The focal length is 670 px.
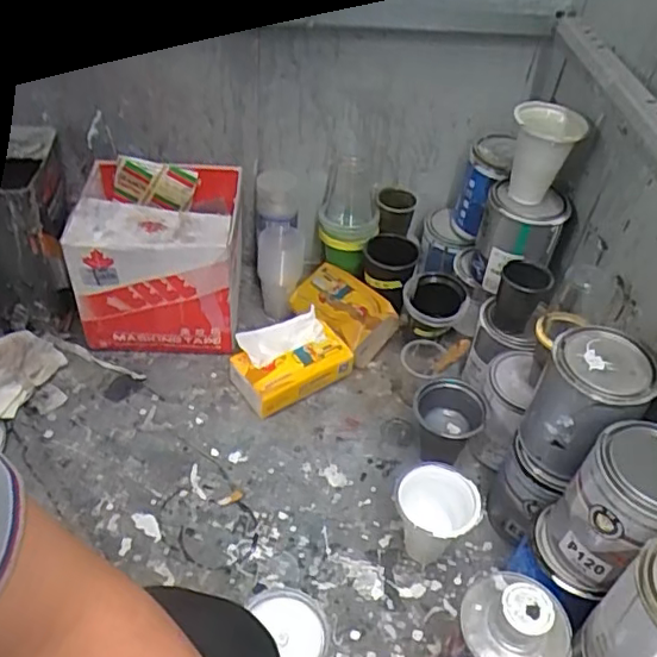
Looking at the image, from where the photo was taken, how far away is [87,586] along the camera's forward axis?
332mm

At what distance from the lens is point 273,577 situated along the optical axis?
78.1 centimetres

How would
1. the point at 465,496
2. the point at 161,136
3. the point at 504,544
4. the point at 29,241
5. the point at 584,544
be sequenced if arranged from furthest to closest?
the point at 161,136, the point at 29,241, the point at 504,544, the point at 465,496, the point at 584,544

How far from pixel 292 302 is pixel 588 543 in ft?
1.93

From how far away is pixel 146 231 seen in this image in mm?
922

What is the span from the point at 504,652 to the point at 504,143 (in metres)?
0.72

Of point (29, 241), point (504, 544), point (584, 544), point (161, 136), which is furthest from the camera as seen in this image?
point (161, 136)

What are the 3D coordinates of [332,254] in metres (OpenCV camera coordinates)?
(0.007, -0.124, 1.108)

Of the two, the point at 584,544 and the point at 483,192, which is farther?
the point at 483,192

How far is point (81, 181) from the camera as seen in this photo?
3.477 feet

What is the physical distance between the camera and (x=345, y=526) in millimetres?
841

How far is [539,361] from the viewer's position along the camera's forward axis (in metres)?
0.84

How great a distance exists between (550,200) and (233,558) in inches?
25.20

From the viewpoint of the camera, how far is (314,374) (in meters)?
0.96

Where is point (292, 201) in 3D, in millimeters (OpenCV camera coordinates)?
(-59, -206, 1080)

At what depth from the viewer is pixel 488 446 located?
88.2 cm

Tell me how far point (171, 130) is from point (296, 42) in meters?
0.25

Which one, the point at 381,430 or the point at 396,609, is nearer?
the point at 396,609

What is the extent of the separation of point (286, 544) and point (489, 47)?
888 millimetres

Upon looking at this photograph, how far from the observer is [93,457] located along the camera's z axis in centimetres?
89.3

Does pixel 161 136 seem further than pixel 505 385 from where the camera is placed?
Yes

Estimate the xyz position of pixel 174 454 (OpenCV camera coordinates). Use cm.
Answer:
(-21.0, 17.1, 90.8)

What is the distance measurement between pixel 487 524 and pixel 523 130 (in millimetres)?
507
